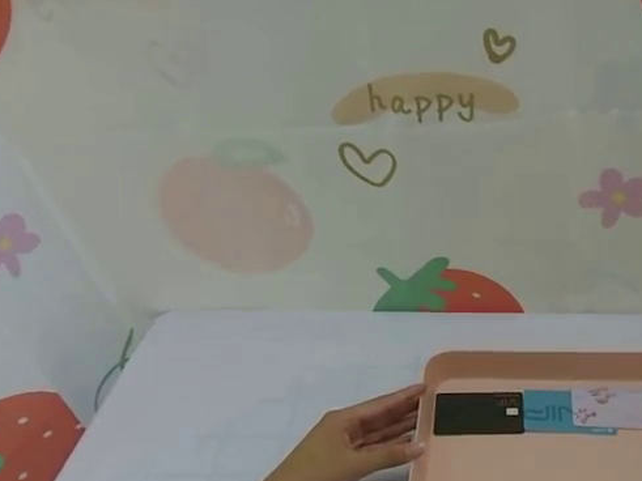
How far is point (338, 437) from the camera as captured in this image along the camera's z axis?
56.9cm

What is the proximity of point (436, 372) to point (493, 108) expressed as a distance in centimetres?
29.2

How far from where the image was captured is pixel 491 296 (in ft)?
2.351

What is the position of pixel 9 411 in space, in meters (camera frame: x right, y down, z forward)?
(-0.288, 0.182, 0.704)

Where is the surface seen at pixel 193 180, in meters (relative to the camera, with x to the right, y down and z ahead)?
(-0.122, -0.065, 0.711)

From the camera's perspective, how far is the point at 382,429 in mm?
602

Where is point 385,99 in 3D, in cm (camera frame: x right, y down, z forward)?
(5.7, -13.5, 58.9)

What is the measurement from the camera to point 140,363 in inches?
30.32

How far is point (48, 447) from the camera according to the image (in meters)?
0.745

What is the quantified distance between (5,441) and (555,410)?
1.719 feet

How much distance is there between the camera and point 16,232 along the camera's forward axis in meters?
0.739

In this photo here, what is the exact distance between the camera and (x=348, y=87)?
23.21 inches

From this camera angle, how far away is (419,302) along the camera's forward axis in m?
0.746

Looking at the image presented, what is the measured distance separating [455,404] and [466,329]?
11.5 centimetres

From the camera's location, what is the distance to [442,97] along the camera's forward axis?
0.572 metres
